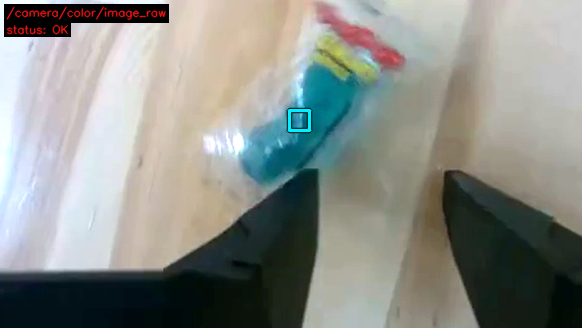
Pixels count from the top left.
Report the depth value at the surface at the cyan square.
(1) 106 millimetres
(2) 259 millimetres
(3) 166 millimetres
(1) 106 millimetres

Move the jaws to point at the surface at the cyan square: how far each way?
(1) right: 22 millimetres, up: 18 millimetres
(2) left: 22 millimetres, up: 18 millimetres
(2) left: 22 millimetres, up: 18 millimetres

